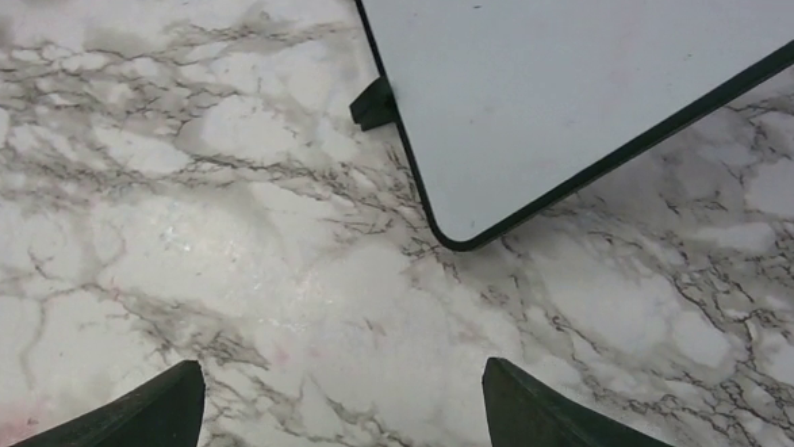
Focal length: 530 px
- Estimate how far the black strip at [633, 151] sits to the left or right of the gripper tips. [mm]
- 110 mm right.
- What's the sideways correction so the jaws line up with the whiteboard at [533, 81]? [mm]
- 82 mm right.
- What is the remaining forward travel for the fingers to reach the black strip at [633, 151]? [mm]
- Approximately 93 mm.
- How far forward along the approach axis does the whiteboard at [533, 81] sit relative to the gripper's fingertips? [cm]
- Approximately 14.4 cm.
